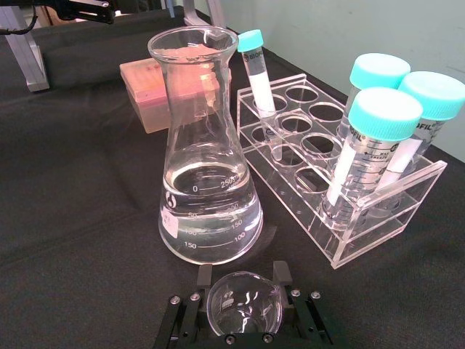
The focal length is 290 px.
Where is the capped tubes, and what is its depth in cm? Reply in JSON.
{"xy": [378, 131], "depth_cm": 14.6}
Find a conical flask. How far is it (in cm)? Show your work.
Pixel: (207, 182)
Edge pixels: (198, 25), (213, 264)
Size in the image = √((213 − 198)² + (264 − 25)²) = 239 px
Actual size ≈ 15.8 cm
Depth = focal length × actual size ÷ size in the image = 290 × 15.8 ÷ 239 = 19.2 cm
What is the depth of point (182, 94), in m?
0.143
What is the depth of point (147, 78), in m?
0.329
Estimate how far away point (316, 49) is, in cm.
78.1
